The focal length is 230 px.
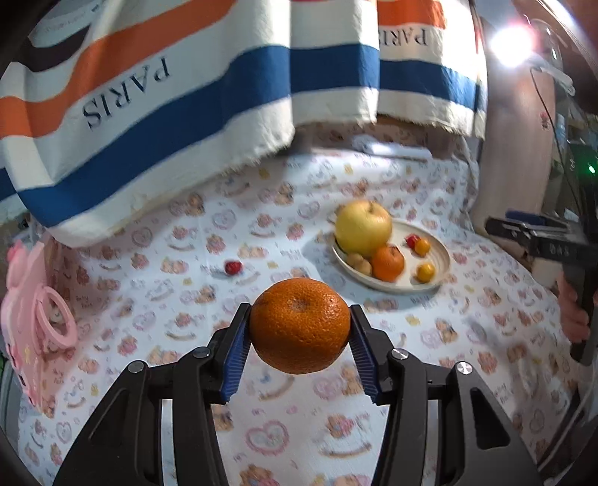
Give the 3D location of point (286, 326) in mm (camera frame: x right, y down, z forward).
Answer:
(-5, 32, 92)

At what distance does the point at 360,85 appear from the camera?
0.22 m

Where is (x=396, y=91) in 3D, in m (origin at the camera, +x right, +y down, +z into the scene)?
(0.179, -0.287, 0.315)

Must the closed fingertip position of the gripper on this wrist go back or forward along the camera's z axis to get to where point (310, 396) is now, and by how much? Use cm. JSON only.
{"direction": "forward", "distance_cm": 4.7}

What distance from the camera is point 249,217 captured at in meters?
0.34

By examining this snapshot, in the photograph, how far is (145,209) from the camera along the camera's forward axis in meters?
0.23

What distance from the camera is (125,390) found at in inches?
1.90

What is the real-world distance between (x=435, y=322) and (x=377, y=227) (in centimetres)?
15.2

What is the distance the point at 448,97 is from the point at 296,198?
32.0 cm

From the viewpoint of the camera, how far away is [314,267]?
0.34 m

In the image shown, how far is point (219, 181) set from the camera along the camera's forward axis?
0.29 meters

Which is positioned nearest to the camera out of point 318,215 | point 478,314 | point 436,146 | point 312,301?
point 312,301

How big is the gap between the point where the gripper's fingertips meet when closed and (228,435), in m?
0.14

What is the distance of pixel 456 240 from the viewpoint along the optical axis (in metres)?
0.46

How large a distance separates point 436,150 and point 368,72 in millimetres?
303

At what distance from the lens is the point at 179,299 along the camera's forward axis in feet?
0.92

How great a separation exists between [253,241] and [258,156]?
17.6cm

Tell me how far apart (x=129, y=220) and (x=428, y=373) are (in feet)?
1.01

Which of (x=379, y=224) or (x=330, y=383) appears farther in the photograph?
(x=379, y=224)

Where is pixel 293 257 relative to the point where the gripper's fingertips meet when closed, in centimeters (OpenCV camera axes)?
(-0.5, -2.2, 23.0)

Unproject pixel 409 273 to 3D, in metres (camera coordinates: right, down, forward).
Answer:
(0.167, 0.036, 0.311)

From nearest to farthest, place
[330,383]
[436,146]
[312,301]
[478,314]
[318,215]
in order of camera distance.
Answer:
[312,301], [330,383], [478,314], [318,215], [436,146]

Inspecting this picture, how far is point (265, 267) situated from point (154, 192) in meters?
0.19

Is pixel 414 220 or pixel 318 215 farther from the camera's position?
pixel 414 220

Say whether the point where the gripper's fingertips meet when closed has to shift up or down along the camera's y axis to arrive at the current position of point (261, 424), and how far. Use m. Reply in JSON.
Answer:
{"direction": "down", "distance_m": 0.115}

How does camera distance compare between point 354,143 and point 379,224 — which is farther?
point 354,143

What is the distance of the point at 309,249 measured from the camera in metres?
0.38
